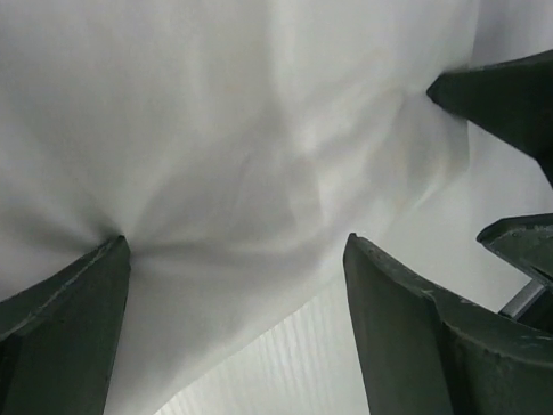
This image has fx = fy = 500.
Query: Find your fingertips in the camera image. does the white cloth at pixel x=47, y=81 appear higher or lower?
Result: Higher
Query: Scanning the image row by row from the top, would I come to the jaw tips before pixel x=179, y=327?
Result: Yes
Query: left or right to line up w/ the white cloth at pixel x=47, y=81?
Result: Left
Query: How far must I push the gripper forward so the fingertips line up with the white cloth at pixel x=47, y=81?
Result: About 0.024 m
